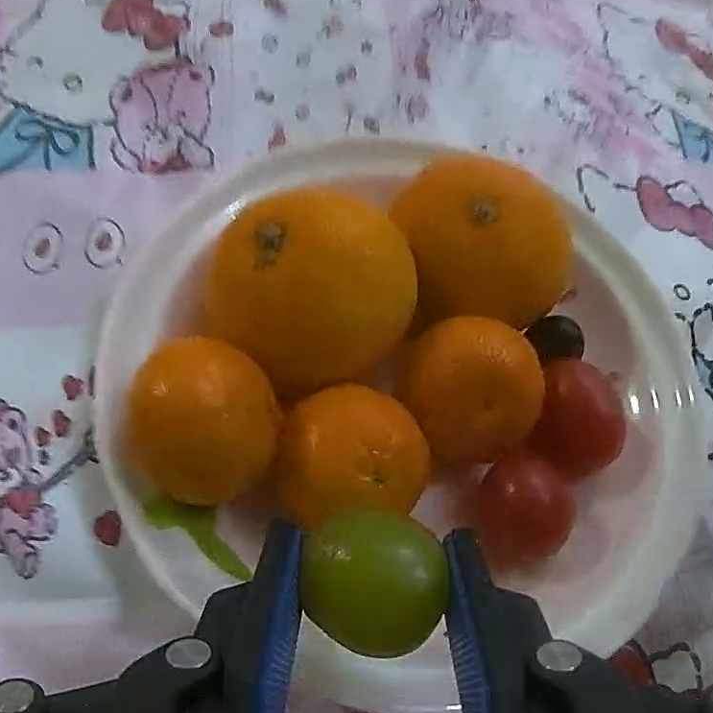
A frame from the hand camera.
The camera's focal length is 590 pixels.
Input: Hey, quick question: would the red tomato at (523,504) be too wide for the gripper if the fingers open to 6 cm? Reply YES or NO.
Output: NO
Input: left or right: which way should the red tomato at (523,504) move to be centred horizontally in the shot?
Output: Left
